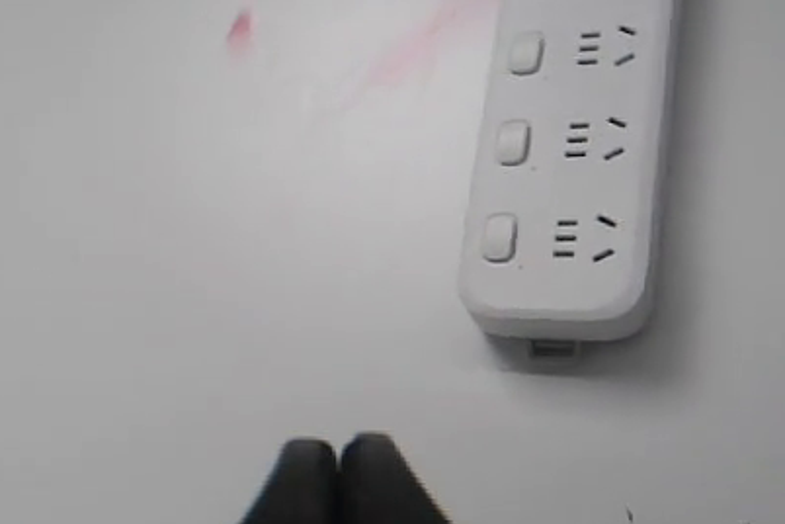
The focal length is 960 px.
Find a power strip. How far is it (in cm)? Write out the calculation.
Location: (563, 214)
Edges: (489, 90), (666, 107)
Apparent size = sqrt((666 - 489)^2 + (107 - 90)^2) = 178 px
Real size ≈ 7.1 cm
Distance from the camera = focal length * real size / apparent size = 960 * 7.1 / 178 = 38.3 cm
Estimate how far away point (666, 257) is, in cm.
37.3
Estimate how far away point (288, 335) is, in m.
0.432
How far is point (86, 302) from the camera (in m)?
0.491
